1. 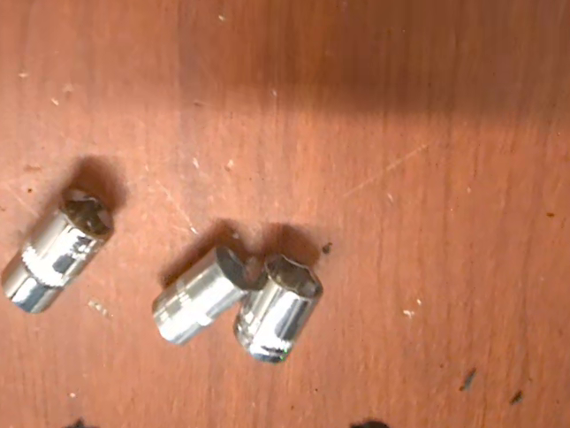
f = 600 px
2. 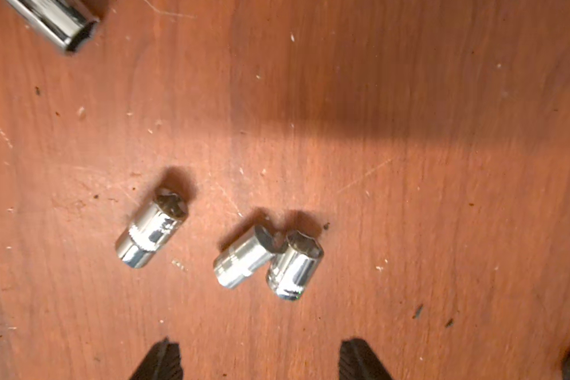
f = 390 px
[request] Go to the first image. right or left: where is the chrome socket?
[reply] Left
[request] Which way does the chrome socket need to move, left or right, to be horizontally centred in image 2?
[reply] Right
